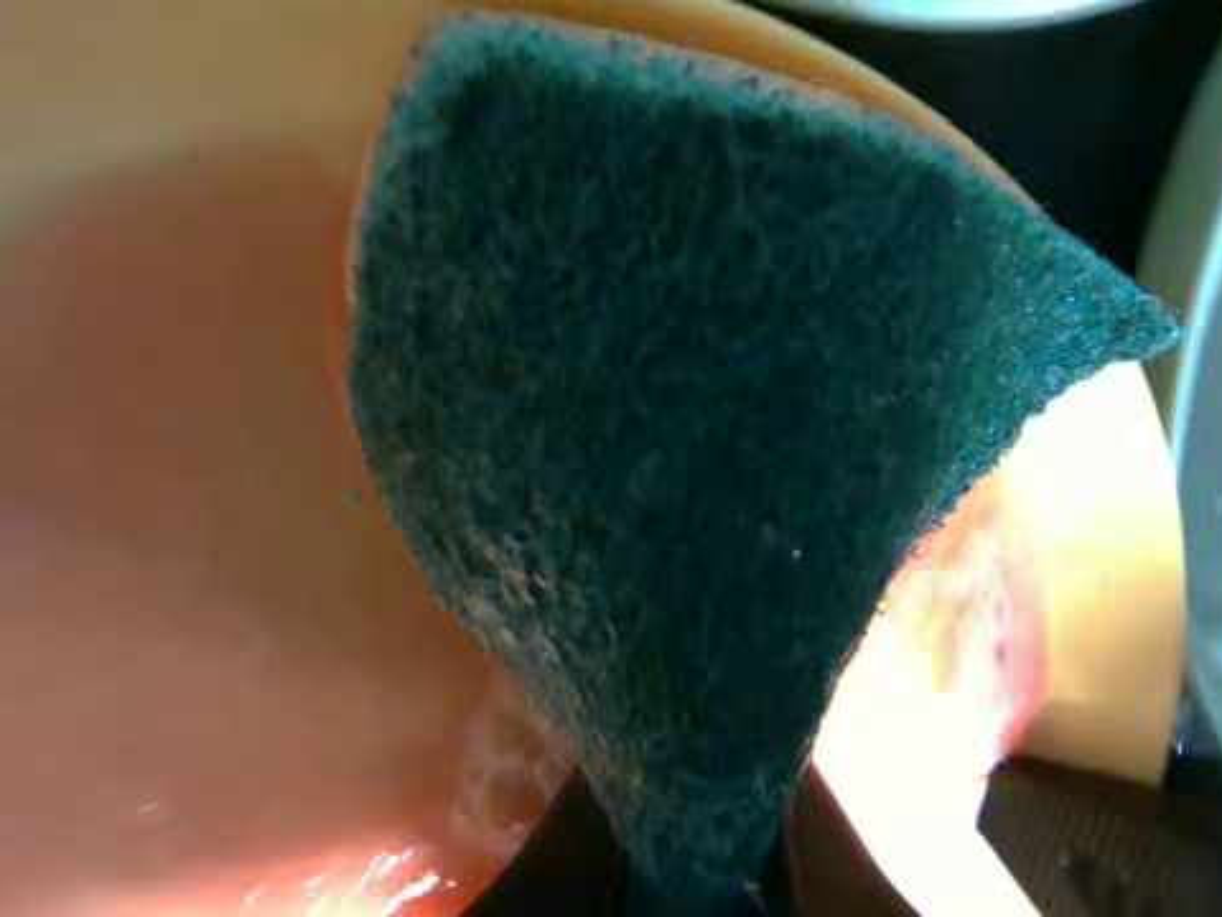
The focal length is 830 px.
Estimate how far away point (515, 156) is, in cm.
7.3
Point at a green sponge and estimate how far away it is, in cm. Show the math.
Location: (688, 434)
Edges: (472, 624), (864, 107)
Size in pixels = √((864 - 472)² + (624 - 107)²) = 649 px
Real size ≈ 6.2 cm
Depth = focal length · real size / size in pixels = 830 · 6.2 / 649 = 7.9 cm
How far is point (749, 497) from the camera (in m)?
0.075
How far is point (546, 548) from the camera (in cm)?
7.7
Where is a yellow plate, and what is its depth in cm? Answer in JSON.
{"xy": [103, 510], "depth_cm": 8.2}
